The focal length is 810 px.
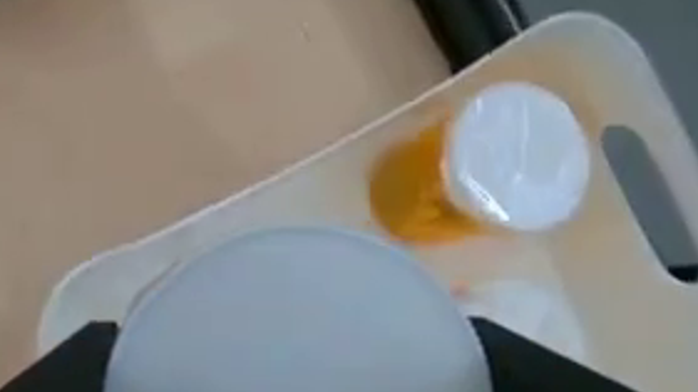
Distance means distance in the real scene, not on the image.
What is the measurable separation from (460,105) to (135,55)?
112 millimetres

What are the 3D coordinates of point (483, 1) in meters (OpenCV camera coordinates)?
(0.048, -0.072, 0.313)

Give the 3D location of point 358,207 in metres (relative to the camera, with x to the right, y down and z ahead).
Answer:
(0.002, 0.004, 0.299)

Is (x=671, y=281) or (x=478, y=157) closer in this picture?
(x=478, y=157)

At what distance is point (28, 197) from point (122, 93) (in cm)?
4.9

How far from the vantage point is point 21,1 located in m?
0.266

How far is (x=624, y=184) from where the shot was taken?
0.942 feet

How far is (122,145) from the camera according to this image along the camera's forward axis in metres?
0.272

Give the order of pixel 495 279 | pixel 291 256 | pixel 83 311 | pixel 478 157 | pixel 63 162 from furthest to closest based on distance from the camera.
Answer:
pixel 495 279 > pixel 63 162 > pixel 478 157 > pixel 83 311 > pixel 291 256

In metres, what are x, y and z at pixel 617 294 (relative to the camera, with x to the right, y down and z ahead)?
(0.089, 0.034, 0.293)

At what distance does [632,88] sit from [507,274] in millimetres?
90

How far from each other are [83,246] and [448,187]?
0.396ft

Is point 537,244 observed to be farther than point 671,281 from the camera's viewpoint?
Yes

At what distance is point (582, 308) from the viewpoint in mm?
310

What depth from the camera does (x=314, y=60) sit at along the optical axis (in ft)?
0.995

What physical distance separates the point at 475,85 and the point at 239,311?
189 mm

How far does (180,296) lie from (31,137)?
196mm

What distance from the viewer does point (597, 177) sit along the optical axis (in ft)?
0.934

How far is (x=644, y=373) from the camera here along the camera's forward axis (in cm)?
28.1

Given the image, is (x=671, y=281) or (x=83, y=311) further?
(x=671, y=281)

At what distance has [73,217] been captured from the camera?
26.2 centimetres

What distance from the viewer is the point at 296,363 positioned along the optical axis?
90 millimetres

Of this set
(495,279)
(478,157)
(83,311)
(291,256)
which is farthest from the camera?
(495,279)
